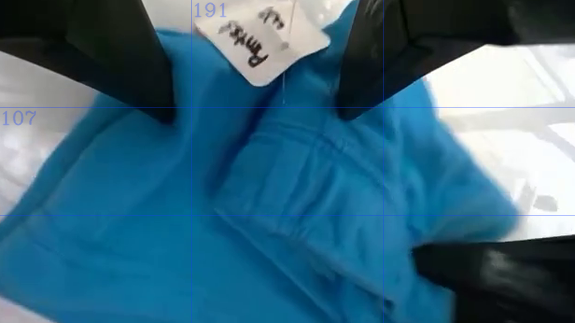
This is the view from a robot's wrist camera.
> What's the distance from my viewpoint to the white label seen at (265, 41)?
about 0.116 m
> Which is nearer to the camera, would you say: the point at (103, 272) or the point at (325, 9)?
the point at (103, 272)
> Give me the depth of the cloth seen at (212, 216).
about 0.120 m
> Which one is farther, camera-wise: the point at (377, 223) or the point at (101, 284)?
the point at (377, 223)
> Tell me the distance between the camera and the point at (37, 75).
about 0.097 m
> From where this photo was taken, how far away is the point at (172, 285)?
about 0.115 m
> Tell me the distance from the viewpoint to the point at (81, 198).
about 0.101 m
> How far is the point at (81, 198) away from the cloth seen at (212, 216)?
about 0.045 m
